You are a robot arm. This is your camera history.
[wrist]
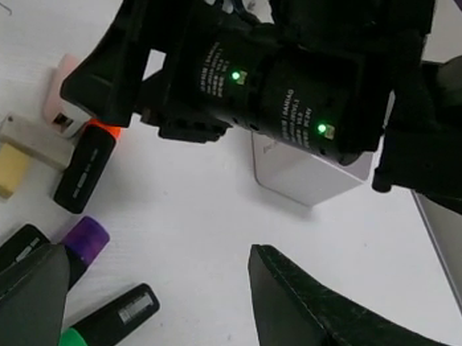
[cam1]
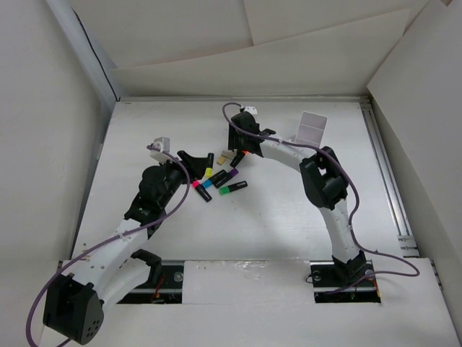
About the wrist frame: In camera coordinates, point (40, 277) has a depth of 11 cm.
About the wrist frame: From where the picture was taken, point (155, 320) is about 38 cm away.
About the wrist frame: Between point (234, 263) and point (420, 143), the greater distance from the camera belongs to point (234, 263).
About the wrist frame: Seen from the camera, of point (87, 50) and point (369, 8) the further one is point (87, 50).
